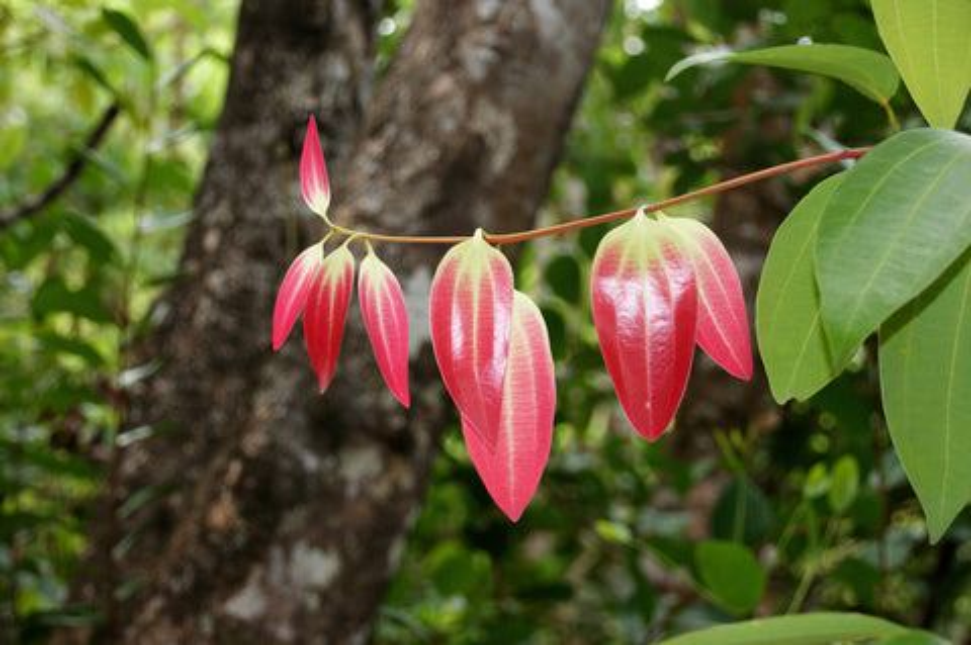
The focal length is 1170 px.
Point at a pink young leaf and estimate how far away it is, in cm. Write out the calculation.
Position in the image: (518, 415)
Edges: (506, 514), (535, 306)
Apparent span = sqrt((535 - 506)^2 + (514 - 306)^2) = 210 px
True span ≈ 6.6 cm
Depth = focal length * true span / apparent span = 1170 * 6.6 / 210 = 36.8 cm
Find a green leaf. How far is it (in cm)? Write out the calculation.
Position in the image: (818, 63)
Edges: (674, 65), (899, 77)
Apparent span = sqrt((899 - 674)^2 + (77 - 65)^2) = 225 px
True span ≈ 8.0 cm
Depth = focal length * true span / apparent span = 1170 * 8.0 / 225 = 41.6 cm
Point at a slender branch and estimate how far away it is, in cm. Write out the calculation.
Position in the image: (622, 213)
Edges: (338, 229), (868, 148)
Apparent span = sqrt((868 - 338)^2 + (229 - 148)^2) = 536 px
True span ≈ 17.0 cm
Depth = focal length * true span / apparent span = 1170 * 17.0 / 536 = 37.1 cm
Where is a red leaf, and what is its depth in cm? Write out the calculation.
Position in the image: (646, 320)
Edges: (638, 213), (654, 439)
Apparent span = sqrt((654 - 638)^2 + (439 - 213)^2) = 227 px
True span ≈ 6.7 cm
Depth = focal length * true span / apparent span = 1170 * 6.7 / 227 = 34.5 cm
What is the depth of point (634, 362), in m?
0.345
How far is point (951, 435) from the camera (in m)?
0.372
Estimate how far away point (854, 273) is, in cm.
33.5
